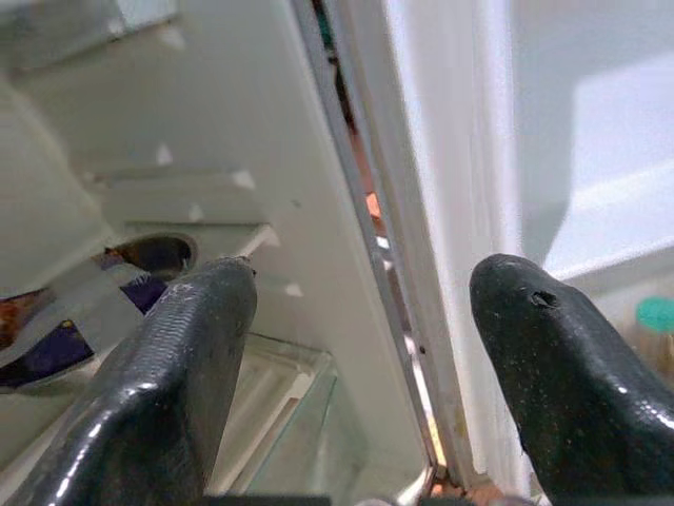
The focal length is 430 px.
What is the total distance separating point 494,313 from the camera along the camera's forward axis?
0.090 meters

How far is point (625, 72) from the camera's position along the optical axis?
0.956 ft

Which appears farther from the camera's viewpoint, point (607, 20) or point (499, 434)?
point (499, 434)

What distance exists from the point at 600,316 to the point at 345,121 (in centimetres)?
26.2

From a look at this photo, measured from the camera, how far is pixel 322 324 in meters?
0.459

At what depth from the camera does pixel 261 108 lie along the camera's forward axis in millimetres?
320

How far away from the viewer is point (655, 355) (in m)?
0.423

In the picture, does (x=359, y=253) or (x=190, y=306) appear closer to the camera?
(x=190, y=306)

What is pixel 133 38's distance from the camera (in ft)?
1.068

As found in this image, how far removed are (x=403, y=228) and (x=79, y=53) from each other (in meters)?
0.309

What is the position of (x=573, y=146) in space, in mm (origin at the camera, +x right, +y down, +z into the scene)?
(175, -79, 319)

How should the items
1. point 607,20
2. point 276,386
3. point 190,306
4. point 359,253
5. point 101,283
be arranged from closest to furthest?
1. point 190,306
2. point 607,20
3. point 101,283
4. point 359,253
5. point 276,386

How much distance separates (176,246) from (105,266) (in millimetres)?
56

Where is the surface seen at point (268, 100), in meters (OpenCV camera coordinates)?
(-0.054, -0.111, 0.314)

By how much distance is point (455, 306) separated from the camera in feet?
1.141

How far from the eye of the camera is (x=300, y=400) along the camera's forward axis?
17.90 inches

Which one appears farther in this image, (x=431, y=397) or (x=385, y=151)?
(x=431, y=397)

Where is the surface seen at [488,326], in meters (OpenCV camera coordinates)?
(0.033, 0.017, 0.094)

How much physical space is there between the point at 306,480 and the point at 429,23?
47.9cm

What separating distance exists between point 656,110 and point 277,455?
0.446 meters

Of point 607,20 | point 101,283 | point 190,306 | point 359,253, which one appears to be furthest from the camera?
point 359,253

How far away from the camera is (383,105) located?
281mm

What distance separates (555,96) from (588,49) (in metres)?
0.033
